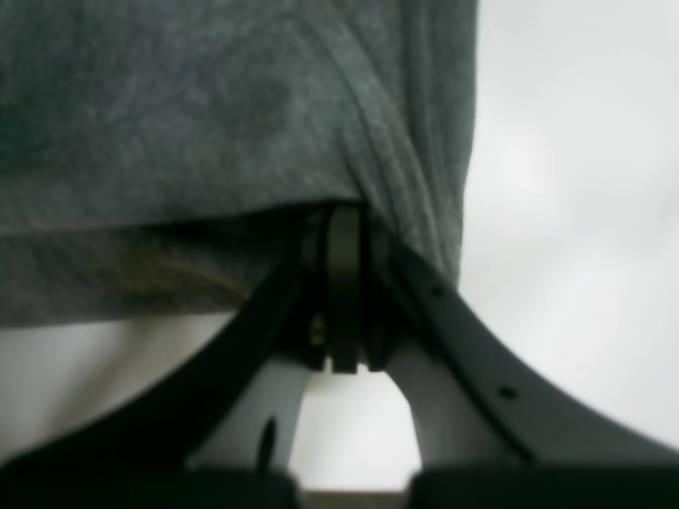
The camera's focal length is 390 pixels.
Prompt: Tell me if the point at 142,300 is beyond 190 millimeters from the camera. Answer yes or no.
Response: No

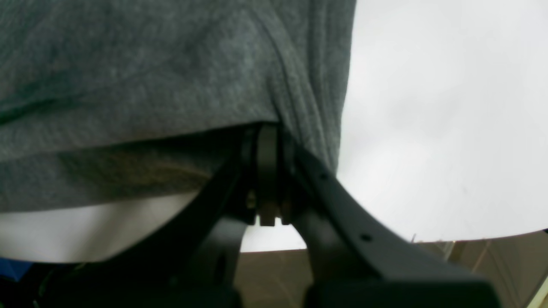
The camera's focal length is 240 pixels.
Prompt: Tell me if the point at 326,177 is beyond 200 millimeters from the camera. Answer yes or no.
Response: No

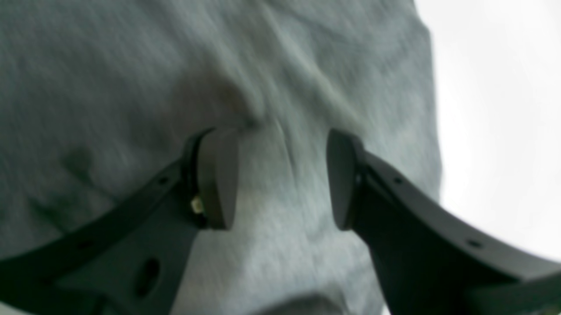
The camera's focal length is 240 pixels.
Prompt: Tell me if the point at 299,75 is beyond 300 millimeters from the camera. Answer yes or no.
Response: No

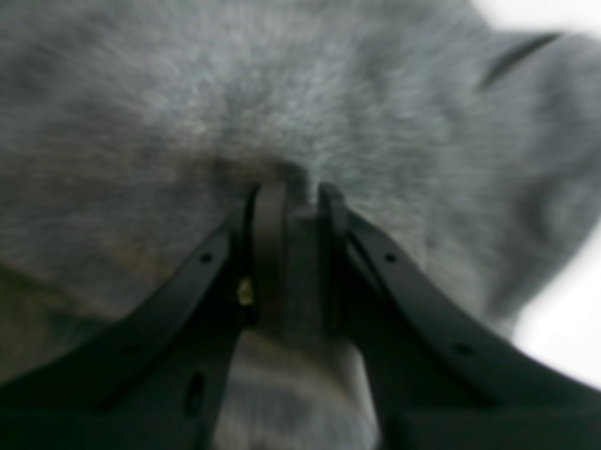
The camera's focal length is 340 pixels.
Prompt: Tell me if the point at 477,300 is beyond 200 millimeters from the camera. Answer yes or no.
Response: No

